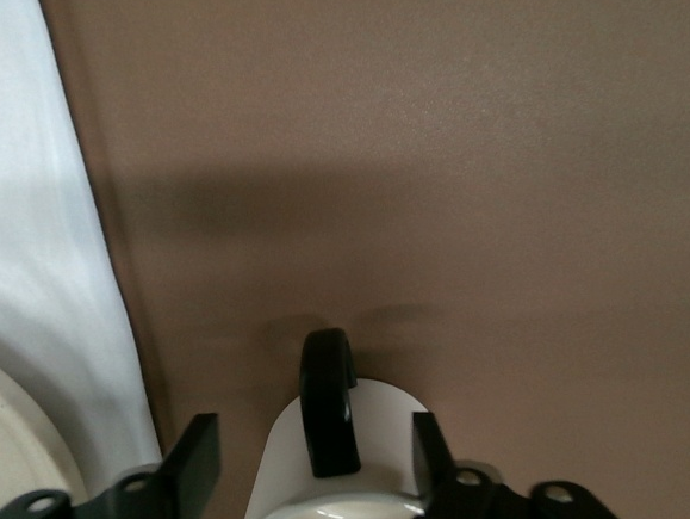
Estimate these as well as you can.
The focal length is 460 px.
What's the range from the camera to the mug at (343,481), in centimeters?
14
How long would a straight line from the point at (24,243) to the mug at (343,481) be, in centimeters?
17
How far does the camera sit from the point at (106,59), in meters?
0.19
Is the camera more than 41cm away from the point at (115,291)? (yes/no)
no
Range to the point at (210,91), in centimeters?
19
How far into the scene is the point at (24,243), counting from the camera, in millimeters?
202
